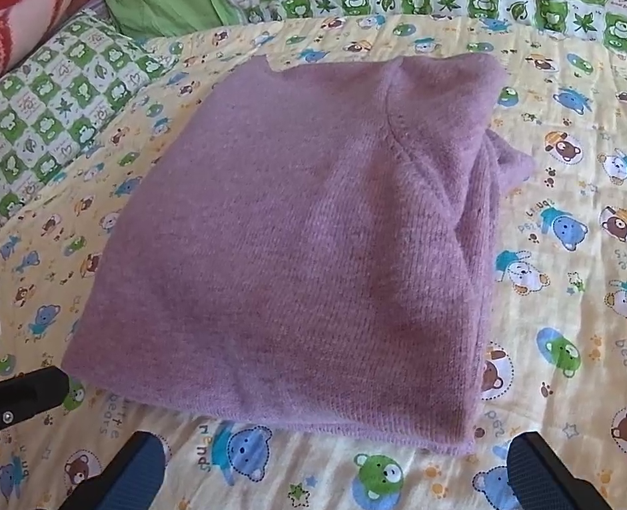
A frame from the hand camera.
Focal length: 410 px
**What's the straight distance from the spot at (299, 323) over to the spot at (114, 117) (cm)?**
Approx. 49.1 cm

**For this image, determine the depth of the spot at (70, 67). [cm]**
Approx. 46.9 cm

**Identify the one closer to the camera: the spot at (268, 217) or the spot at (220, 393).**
The spot at (220, 393)

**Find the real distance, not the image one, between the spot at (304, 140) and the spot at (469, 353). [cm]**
Approx. 16.4 cm

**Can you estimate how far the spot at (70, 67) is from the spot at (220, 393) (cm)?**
Approx. 54.5 cm

